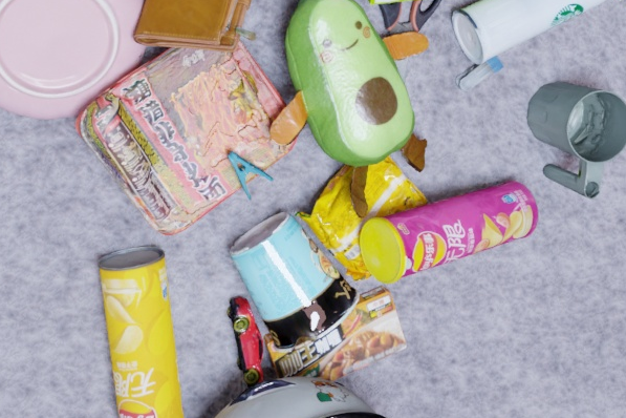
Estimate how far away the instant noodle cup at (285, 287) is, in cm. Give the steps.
Opposite edges: (250, 229), (326, 330)
Actual span across the line of sight ≈ 13.7 cm
Apparent span = √((326 − 250)² + (330 − 229)²) = 126 px
Focal length ≈ 960 px
Depth = focal length × actual span / apparent span = 960 × 13.7 / 126 = 104.4 cm
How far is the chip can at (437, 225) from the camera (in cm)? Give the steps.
Opposite edges: (360, 255), (537, 207)
Actual span across the line of sight ≈ 20.4 cm
Apparent span = √((537 − 360)² + (255 − 207)²) = 183 px
Depth = focal length × actual span / apparent span = 960 × 20.4 / 183 = 107.0 cm
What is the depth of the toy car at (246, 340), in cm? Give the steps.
Opposite edges: (239, 296), (256, 383)
Actual span across the line of sight ≈ 9.9 cm
Apparent span = √((256 − 239)² + (383 − 296)²) = 89 px
Depth = focal length × actual span / apparent span = 960 × 9.9 / 89 = 106.8 cm
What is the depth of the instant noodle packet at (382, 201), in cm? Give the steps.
Opposite edges: (400, 167), (328, 251)
Actual span across the line of sight ≈ 12.3 cm
Apparent span = √((400 − 328)² + (251 − 167)²) = 111 px
Depth = focal length × actual span / apparent span = 960 × 12.3 / 111 = 106.4 cm
